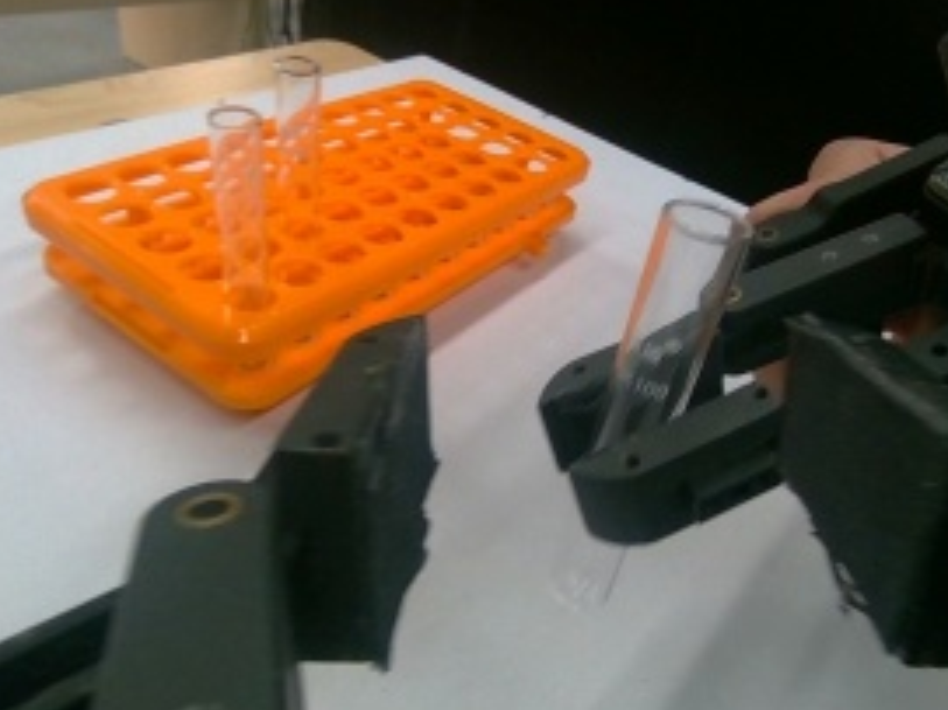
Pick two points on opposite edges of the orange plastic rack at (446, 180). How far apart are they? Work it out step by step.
Actual size ≈ 23.6 cm
Edge pixels: (93, 310), (582, 176)
Size in the image = √((582 − 93)² + (310 − 176)²) = 507 px
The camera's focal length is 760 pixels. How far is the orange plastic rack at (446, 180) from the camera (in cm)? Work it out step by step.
Distance from the camera = focal length × actual size / size in the image = 760 × 23.6 / 507 = 35.4 cm
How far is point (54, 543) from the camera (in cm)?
23.0
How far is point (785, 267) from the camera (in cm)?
16.2
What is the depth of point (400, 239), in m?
0.31
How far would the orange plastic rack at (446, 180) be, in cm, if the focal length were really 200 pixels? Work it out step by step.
Distance from the camera = focal length × actual size / size in the image = 200 × 23.6 / 507 = 9.3 cm
